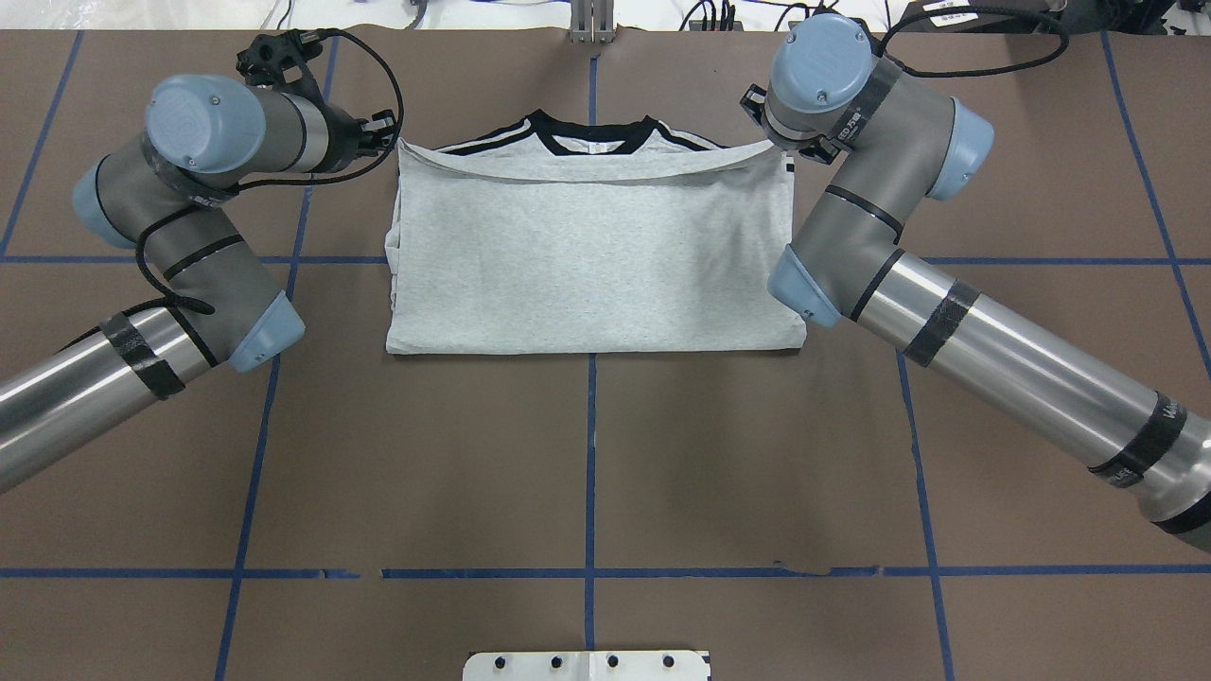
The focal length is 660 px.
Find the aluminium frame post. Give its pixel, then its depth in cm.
(591, 21), 99.1 cm
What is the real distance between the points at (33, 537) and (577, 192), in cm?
77.4
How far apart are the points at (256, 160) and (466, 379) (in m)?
0.359
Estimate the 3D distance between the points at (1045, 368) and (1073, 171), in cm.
61.9
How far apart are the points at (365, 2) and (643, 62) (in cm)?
55.4
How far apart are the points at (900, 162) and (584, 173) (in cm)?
47.8
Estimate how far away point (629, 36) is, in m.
1.031
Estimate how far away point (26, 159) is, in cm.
93.8
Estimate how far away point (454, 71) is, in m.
1.015
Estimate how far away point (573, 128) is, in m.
0.974
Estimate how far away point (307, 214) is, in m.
0.922
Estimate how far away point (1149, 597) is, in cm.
76.0
